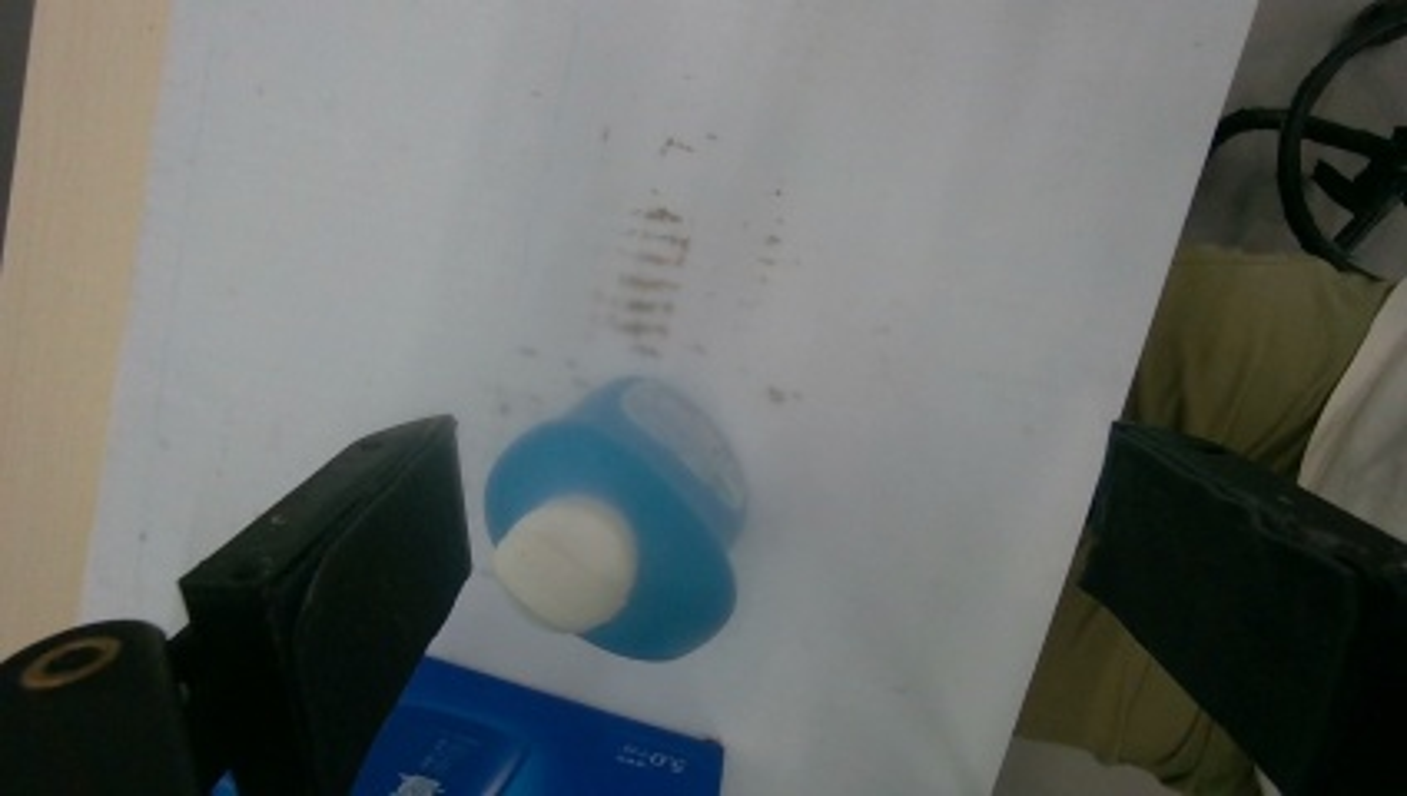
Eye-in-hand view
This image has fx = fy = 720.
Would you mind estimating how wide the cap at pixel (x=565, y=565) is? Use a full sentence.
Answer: The estimated width of the cap at pixel (x=565, y=565) is 3.0cm.
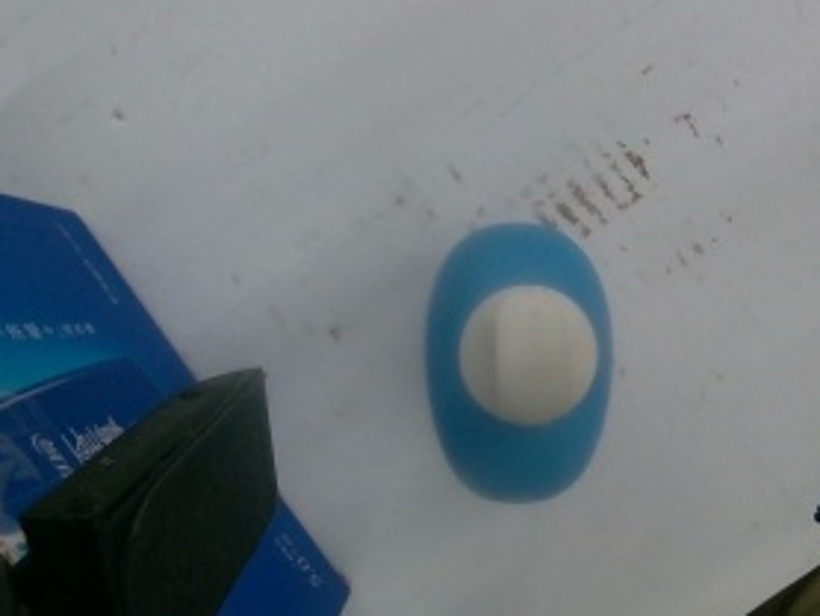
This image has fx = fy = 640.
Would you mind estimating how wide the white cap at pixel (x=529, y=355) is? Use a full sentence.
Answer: The estimated width of the white cap at pixel (x=529, y=355) is 3.2cm.
